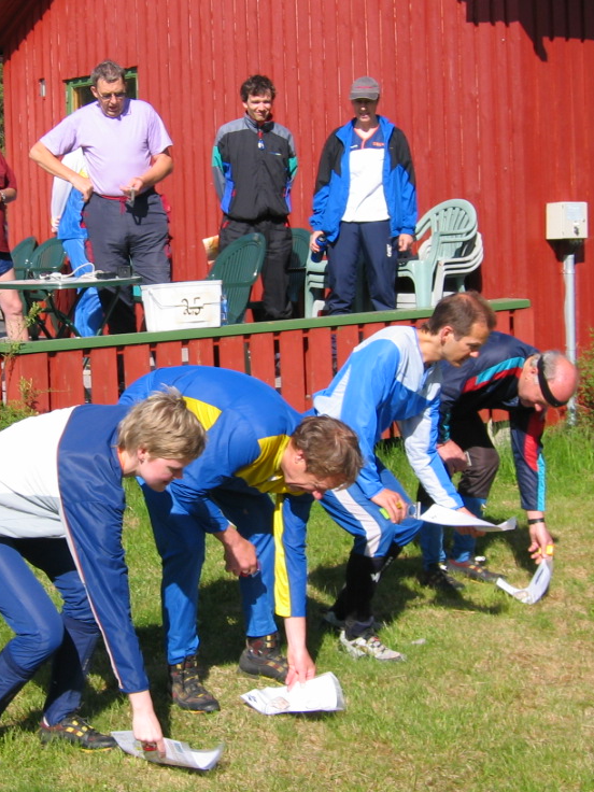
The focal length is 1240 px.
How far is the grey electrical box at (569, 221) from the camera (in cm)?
914.1
